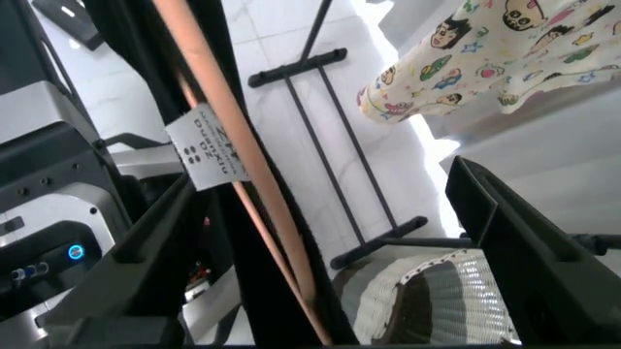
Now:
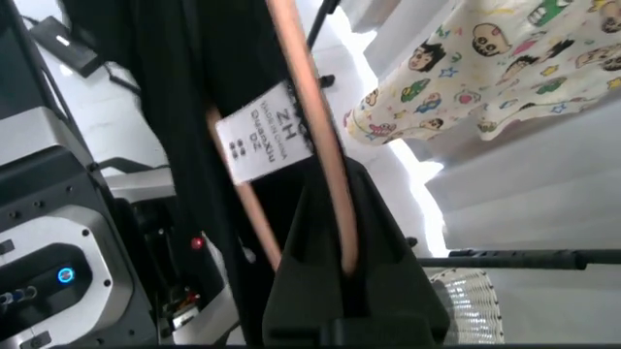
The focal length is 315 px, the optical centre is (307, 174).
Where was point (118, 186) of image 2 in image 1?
[128, 162]
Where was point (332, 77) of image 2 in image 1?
[344, 50]
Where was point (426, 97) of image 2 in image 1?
[446, 73]
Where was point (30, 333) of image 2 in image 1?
[44, 308]
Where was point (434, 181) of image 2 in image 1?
[449, 160]
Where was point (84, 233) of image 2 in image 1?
[92, 211]
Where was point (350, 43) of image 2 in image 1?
[365, 13]
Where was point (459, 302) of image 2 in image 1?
[468, 283]
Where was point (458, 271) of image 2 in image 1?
[469, 252]
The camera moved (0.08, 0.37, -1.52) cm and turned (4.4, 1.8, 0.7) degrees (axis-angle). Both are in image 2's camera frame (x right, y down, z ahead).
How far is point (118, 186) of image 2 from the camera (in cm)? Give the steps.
Same point in image 1: (128, 162)
Lens distortion: small
With the camera's turn undone = (128, 162) rotated by (-4.4, -1.8, -0.7) degrees = (115, 188)
Disparity in x = 115 − 118 = -3 px, too small to triangulate
Depth ≈ 79.6 cm
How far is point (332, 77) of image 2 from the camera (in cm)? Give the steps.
Same point in image 1: (344, 50)
Lens distortion: small
With the camera's turn undone = (344, 50) rotated by (-4.4, -1.8, -0.7) degrees = (332, 77)
Disparity in x = 332 − 332 = 0 px, too small to triangulate
Depth ≈ 129.0 cm
